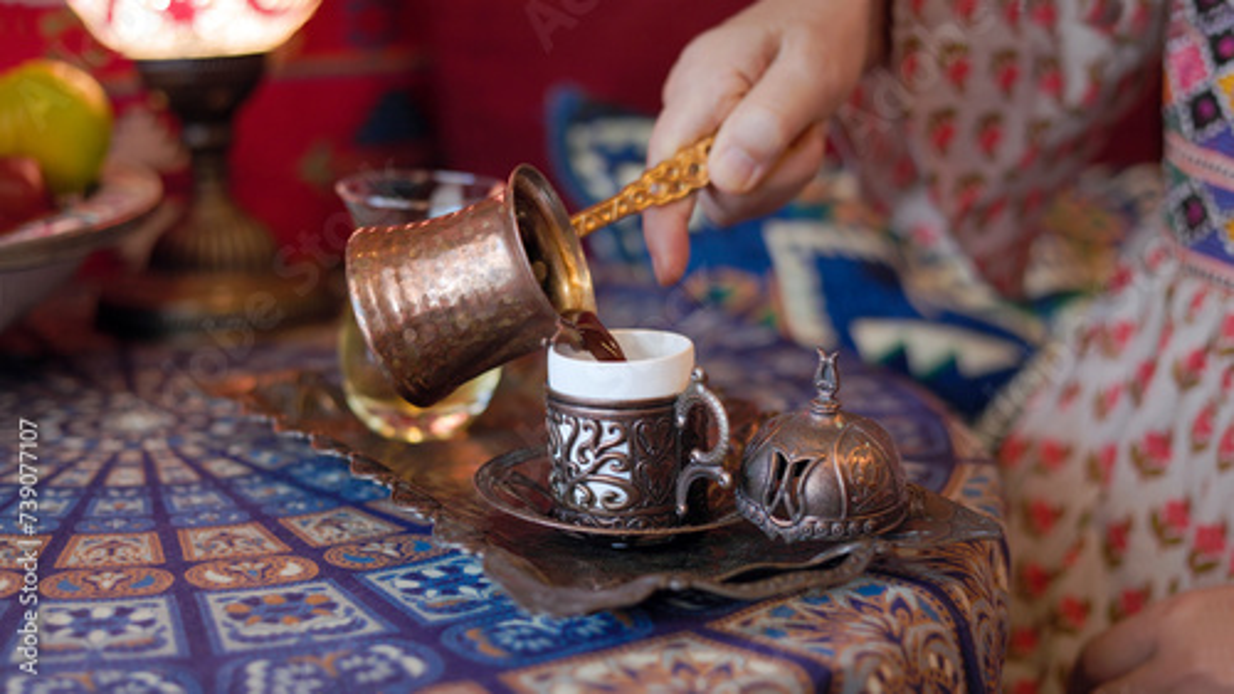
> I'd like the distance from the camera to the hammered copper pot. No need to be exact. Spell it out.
seventy-seven centimetres
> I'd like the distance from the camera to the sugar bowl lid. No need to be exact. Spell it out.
seventy-one centimetres
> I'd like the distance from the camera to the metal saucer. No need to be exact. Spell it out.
seventy-seven centimetres
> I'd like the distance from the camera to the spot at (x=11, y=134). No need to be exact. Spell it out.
one hundred five centimetres
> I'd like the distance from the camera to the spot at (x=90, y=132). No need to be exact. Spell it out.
one hundred six centimetres
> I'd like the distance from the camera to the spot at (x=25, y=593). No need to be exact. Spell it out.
seventy-two centimetres
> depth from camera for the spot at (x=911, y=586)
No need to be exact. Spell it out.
seventy-two centimetres
